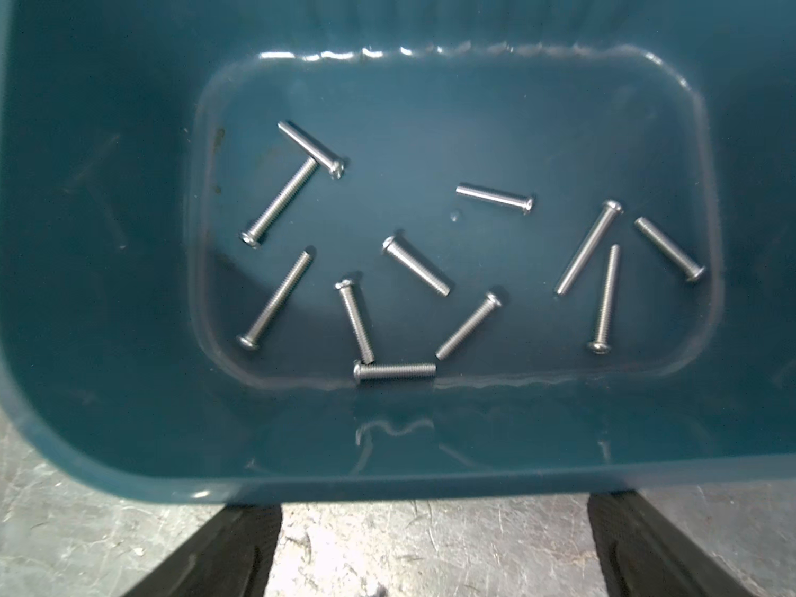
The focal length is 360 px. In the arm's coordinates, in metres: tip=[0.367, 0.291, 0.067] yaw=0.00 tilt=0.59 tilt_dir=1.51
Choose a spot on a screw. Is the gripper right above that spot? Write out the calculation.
Screw: pixel (613, 208)
Where the gripper would land: (431, 457)
Gap right in the image ≈ 0.075 m
Gap up in the image ≈ 0.095 m
Image right, in the arm's axes = (cos(yaw), sin(yaw)) = (cos(0.00), sin(0.00)) = (1.000, 0.000)
Image up, in the arm's axes = (-sin(yaw), cos(yaw)) = (0.000, 1.000)
Move = gap right · image right + gap up · image up = 0.075 · (1.000, 0.000) + 0.095 · (0.000, 1.000) = (0.075, 0.095) m
Target = tip + move = (0.367, 0.291) + (0.075, 0.095) = (0.442, 0.386) m
Distance to move = √(0.075² + 0.095²) = 0.121 m
Lined up (within 0.02 m)? 0.121 ≥ 0.02, so no
